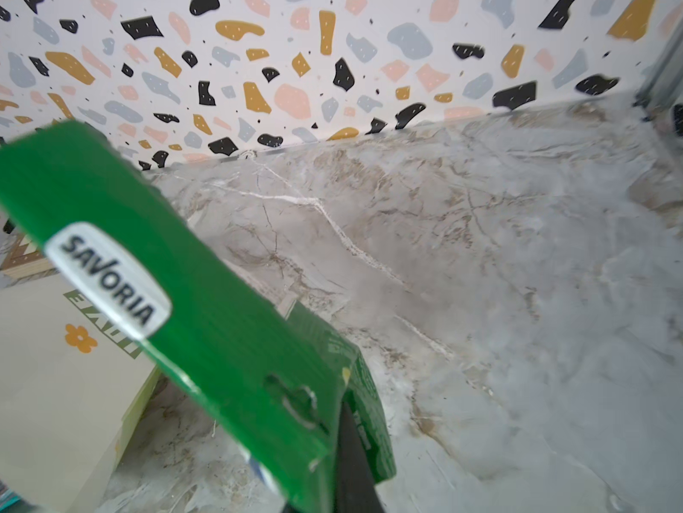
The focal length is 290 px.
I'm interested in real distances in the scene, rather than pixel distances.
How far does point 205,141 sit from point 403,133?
36.8cm

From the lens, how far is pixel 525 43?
14.84 inches

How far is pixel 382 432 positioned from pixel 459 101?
1.545 ft

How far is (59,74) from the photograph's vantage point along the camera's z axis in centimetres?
45.1

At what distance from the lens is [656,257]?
283 millimetres

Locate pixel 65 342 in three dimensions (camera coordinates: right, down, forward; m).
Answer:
(-0.201, 0.058, 0.201)

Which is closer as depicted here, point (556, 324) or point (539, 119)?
point (556, 324)

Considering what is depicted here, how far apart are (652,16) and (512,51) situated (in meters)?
0.143

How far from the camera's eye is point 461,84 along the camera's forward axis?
42.3 centimetres

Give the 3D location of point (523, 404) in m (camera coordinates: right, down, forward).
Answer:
(0.154, 0.116, 0.248)

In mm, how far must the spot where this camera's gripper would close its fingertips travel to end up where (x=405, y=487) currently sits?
199

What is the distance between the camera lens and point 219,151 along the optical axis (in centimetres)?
55.9

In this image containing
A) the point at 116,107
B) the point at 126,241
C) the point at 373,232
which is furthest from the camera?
the point at 116,107

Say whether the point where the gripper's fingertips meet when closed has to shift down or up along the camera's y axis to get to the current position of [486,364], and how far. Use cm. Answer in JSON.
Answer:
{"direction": "down", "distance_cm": 4.2}

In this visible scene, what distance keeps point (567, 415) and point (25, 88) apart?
859 millimetres

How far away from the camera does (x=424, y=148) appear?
0.424m

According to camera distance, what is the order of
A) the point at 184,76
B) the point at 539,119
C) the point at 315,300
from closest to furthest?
the point at 315,300, the point at 539,119, the point at 184,76

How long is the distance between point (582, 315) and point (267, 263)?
13.58 inches

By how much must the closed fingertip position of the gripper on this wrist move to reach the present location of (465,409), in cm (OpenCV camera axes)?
(11.1, 7.4, 16.0)

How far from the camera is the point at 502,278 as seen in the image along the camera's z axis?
304 mm

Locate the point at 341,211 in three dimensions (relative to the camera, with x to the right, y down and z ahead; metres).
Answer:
(-0.001, -0.059, 0.401)

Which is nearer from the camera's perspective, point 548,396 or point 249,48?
point 548,396

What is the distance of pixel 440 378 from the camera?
271 mm

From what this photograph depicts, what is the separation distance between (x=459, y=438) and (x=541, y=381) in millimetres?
85

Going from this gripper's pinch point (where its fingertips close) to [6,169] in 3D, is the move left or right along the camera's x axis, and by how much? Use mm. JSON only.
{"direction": "left", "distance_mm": 56}

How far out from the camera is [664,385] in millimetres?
234

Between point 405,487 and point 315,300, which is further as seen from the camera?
point 315,300
